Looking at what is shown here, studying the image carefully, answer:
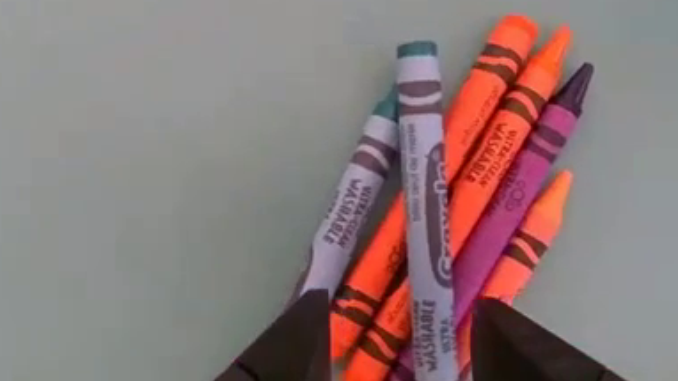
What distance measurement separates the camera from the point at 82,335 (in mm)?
123

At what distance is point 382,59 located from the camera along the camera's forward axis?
131 millimetres

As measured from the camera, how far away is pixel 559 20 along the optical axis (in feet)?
0.444

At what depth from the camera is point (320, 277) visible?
122mm

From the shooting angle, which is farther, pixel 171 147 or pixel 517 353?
pixel 171 147

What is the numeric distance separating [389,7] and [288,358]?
0.086m

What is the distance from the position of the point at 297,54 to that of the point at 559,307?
0.274ft

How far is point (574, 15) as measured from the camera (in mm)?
136

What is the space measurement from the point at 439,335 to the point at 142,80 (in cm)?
8.2

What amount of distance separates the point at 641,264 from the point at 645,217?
0.011 m

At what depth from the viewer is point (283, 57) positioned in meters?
0.129

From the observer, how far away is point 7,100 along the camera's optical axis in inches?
4.83

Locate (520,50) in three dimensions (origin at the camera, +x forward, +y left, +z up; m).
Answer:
(0.128, -0.040, 0.031)

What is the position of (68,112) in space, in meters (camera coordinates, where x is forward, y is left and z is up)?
(0.124, 0.058, 0.016)

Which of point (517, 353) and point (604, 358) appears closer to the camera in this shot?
point (517, 353)

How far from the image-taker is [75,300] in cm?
12.3

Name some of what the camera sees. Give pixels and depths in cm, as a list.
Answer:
- blue-grey crayon [425,238]: 11.7 cm
